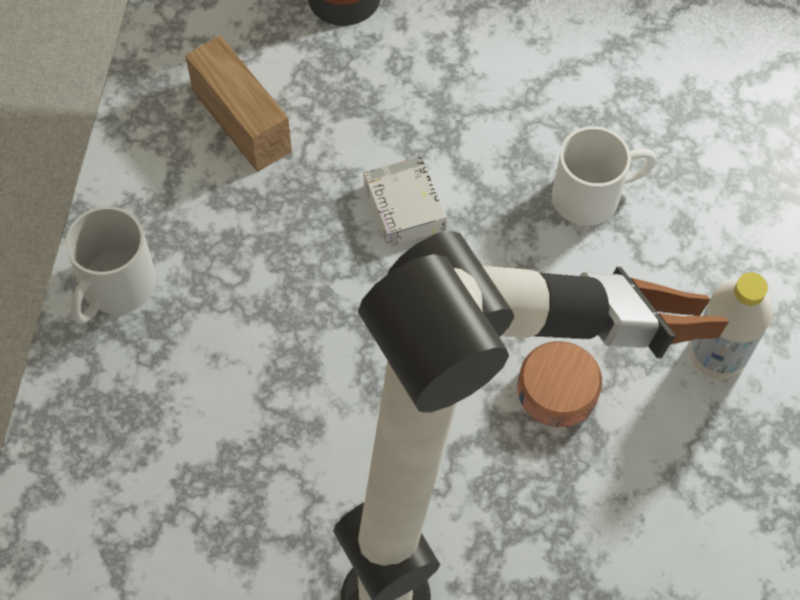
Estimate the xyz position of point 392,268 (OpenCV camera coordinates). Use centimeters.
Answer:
(-0.5, -2.2, 100.6)

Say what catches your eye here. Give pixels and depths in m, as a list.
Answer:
- mug (596, 166): 1.588 m
- block (239, 103): 1.551 m

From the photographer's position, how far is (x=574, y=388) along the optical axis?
4.730 feet

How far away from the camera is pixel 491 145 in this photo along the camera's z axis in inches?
63.50

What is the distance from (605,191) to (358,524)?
0.507 meters

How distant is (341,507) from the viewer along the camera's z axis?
141.9 centimetres

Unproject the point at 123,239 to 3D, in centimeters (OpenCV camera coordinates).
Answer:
(-29.6, -6.5, 152.2)

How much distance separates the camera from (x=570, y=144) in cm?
153.6

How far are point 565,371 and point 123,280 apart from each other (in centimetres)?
46.1

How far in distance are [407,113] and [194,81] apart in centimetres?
24.4

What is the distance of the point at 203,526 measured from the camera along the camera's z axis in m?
1.408

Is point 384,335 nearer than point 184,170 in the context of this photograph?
Yes

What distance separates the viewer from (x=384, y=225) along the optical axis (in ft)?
5.025

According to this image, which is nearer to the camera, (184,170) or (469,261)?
(469,261)

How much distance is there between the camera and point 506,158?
1605mm

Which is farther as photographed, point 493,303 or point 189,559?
point 189,559

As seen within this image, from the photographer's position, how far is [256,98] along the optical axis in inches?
61.18

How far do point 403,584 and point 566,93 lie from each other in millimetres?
688
